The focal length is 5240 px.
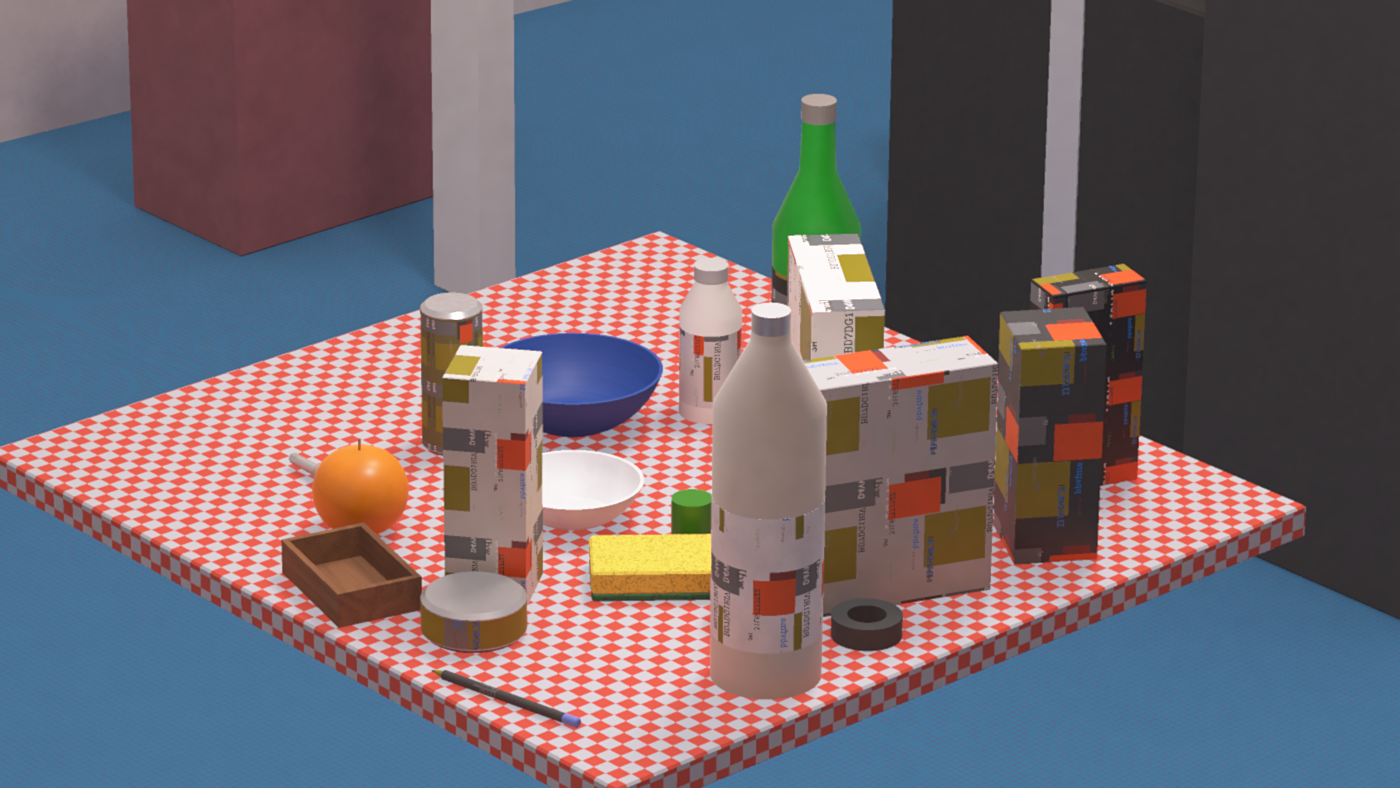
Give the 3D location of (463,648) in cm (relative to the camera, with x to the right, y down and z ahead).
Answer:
(-18.7, 20.2, 415.1)

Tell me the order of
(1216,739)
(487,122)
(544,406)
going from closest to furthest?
(544,406) < (1216,739) < (487,122)

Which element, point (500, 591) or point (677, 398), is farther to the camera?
point (677, 398)

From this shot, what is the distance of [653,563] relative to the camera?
425.0cm

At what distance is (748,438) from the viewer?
400.1cm

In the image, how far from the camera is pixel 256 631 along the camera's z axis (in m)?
5.938

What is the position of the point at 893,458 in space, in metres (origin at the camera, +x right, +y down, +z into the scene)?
(0.155, 0.052, 4.187)

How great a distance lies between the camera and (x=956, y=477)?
4216 mm

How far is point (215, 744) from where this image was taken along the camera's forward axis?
223.81 inches

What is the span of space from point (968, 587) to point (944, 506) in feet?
0.262

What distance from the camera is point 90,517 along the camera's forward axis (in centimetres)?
440.7

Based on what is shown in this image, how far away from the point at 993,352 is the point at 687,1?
153.5cm

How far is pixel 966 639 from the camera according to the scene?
4.187 metres

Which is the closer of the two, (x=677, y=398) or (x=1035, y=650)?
(x=677, y=398)

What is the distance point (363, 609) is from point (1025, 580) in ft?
1.783

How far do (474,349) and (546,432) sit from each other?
329 mm

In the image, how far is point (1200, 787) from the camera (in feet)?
18.416

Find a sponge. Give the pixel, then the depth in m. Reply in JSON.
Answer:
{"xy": [650, 567], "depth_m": 4.243}
